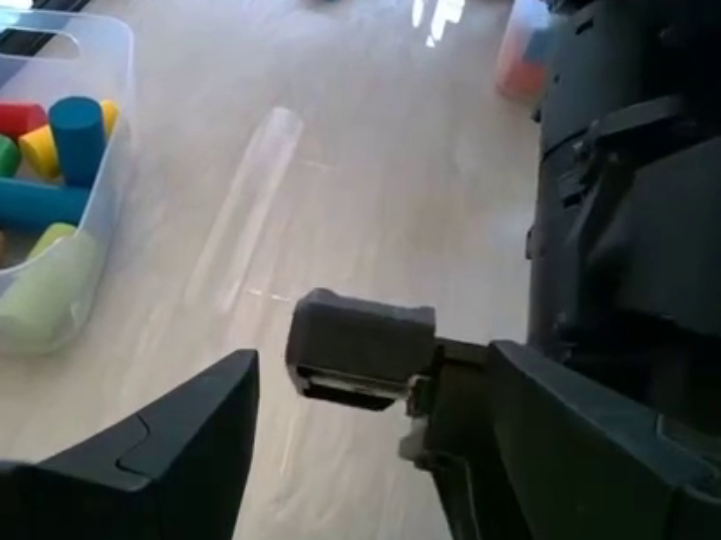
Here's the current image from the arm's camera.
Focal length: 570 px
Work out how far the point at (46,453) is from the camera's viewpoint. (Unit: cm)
25.0
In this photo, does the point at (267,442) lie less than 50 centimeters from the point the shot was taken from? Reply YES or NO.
YES
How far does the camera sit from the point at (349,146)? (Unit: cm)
41.6
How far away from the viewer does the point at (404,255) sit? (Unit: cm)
36.2
